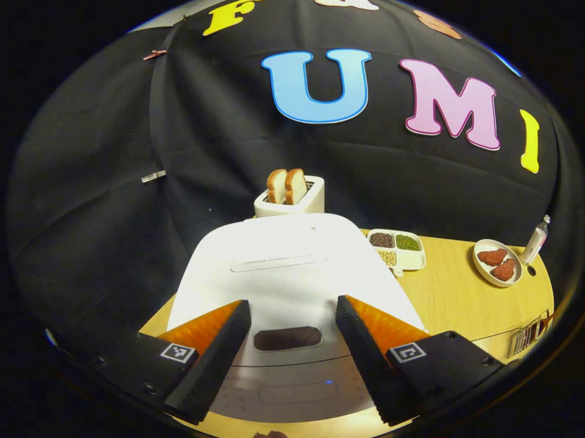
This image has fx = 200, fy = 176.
What's the range from the camera to the surface at [219, 169]? In inches, please.
Approximately 26.6 inches
Find the depth of the surface at [280, 103]. In inches, please.
Approximately 19.5 inches
Estimate the extra distance from the camera to the surface at [191, 214] compared with the surface at [277, 149]. In inches, please.
Approximately 7.3 inches
What is the distance between the camera and the surface at [138, 179]? In inches, please.
Approximately 22.6 inches
Estimate depth: the surface at [439, 153]. In inches, please.
Approximately 16.6 inches
